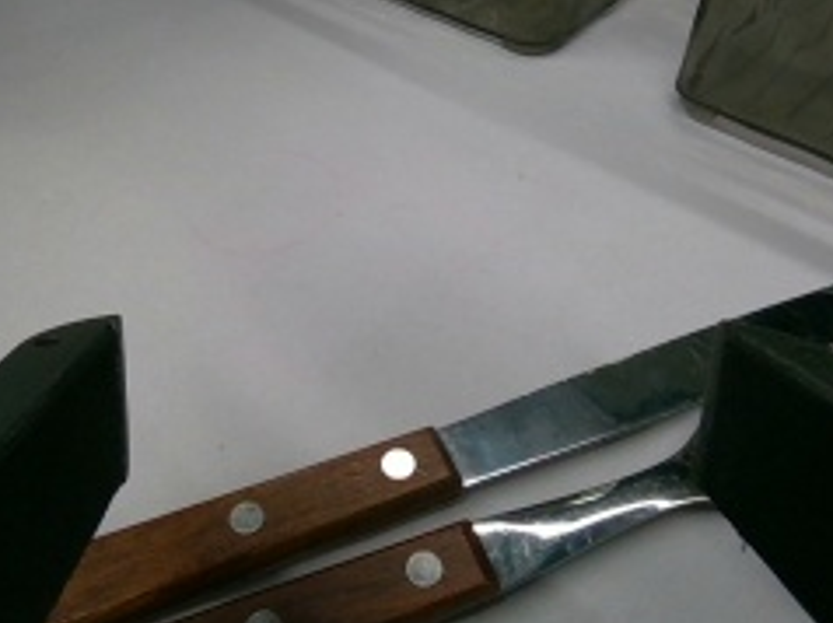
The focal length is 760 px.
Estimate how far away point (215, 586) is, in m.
0.124
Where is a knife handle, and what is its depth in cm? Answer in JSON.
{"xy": [152, 565], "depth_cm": 12.3}
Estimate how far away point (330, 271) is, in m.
0.175
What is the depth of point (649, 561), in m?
0.126
